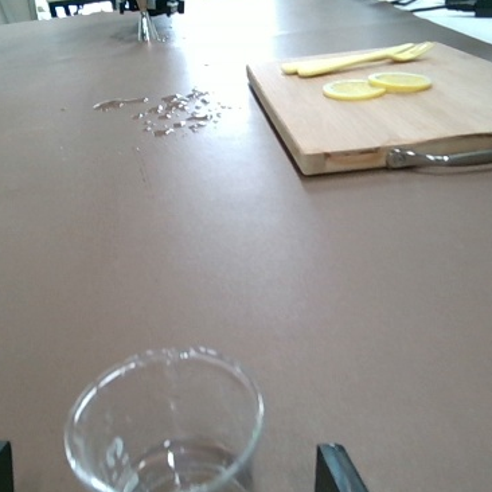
Of the cup located at (x=163, y=434) and the wooden cutting board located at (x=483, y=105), the one closer to the gripper's fingertips is the cup.
